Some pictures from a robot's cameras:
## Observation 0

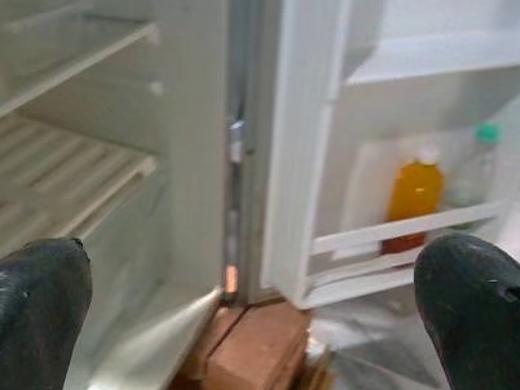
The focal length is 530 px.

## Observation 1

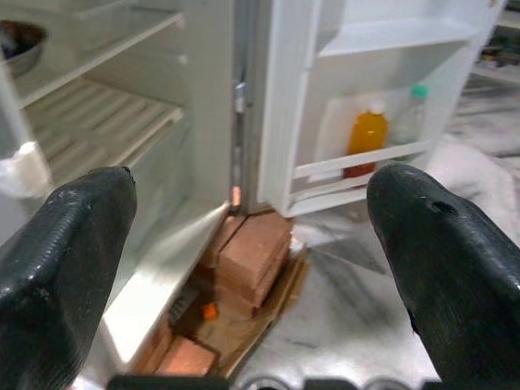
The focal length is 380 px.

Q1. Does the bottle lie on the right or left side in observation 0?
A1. right

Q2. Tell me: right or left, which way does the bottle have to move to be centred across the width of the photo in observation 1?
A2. left

